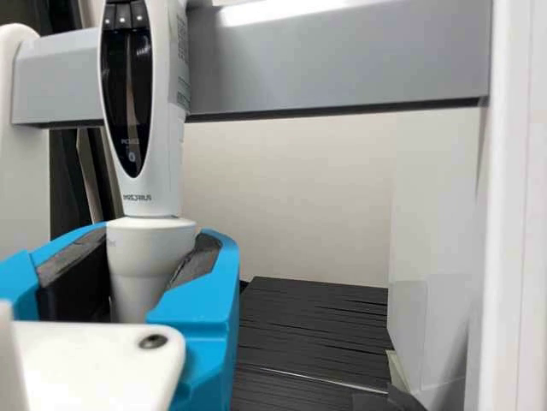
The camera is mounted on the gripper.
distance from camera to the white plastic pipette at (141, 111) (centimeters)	10.5
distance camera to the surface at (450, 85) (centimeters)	12.5
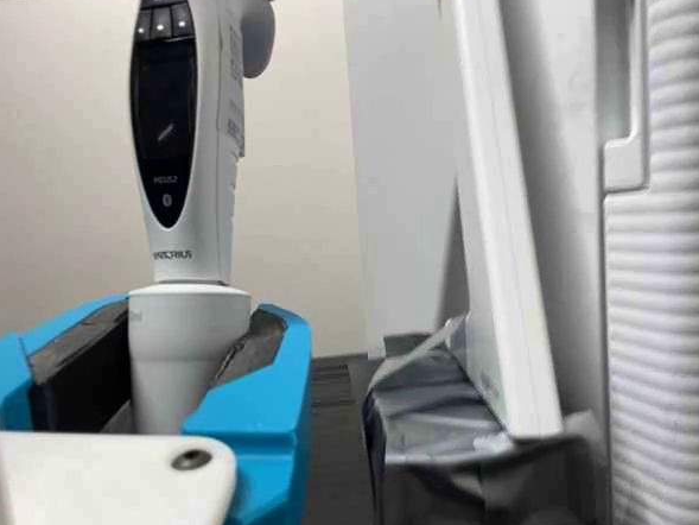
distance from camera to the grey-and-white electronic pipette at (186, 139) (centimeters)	10.9
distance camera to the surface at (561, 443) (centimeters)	20.6
